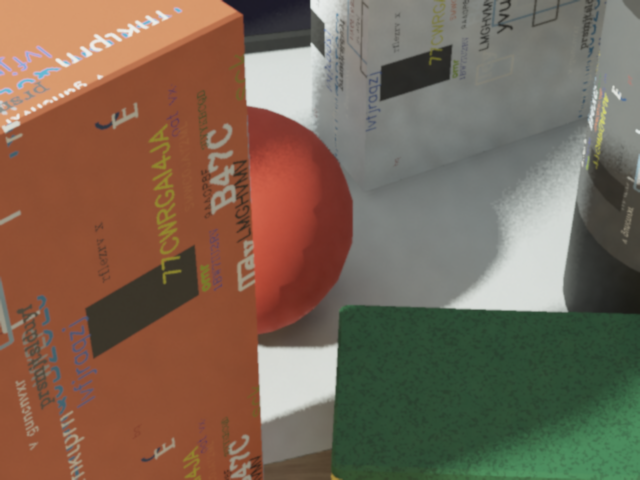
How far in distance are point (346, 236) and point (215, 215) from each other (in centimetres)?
12.7

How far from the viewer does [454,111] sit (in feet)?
1.646

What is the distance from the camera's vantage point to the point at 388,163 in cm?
50.3

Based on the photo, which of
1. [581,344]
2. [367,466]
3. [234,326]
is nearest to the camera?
[234,326]

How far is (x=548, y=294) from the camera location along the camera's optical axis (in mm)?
469

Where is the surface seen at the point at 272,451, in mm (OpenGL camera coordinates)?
(-14, -62, -422)

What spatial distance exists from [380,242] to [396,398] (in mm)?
109

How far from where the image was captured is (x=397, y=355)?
0.399m

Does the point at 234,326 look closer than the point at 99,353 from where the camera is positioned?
No

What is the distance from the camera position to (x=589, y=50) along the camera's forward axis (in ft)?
1.689

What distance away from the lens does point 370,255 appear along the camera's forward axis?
0.483m

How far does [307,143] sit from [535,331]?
88 millimetres

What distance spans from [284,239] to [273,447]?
0.062 meters

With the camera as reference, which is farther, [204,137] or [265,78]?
[265,78]

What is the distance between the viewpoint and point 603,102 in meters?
0.405

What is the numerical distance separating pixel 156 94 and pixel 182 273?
0.164 feet

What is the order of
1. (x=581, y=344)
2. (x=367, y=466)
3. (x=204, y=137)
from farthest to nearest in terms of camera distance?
(x=581, y=344) → (x=367, y=466) → (x=204, y=137)

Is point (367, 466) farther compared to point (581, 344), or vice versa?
point (581, 344)

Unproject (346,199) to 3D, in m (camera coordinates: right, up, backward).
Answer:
(0.008, 0.012, -0.434)

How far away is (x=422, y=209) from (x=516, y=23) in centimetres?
7.2

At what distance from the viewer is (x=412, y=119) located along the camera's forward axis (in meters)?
0.494

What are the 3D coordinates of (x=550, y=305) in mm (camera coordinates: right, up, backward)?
(75, -21, -466)

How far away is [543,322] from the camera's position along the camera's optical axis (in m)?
0.409
